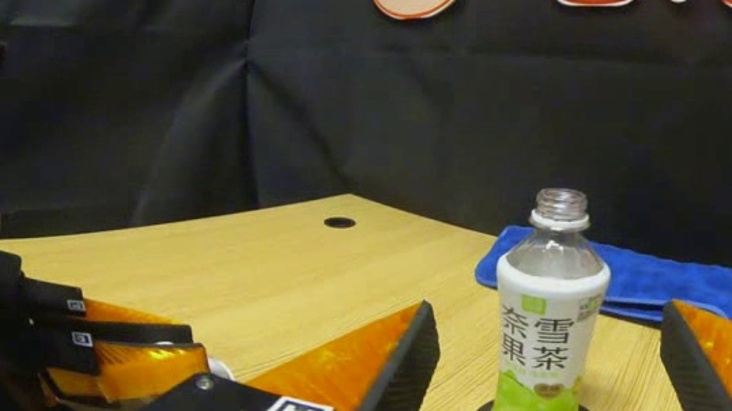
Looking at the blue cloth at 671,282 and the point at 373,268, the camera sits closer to the blue cloth at 671,282.
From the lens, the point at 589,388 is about 307 mm away.
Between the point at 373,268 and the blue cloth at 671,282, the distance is 358 mm.
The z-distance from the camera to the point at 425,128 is 665 mm.
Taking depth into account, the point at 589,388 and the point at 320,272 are 355 mm apart.
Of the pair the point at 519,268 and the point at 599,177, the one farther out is the point at 599,177.
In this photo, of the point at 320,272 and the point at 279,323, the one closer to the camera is the point at 279,323.
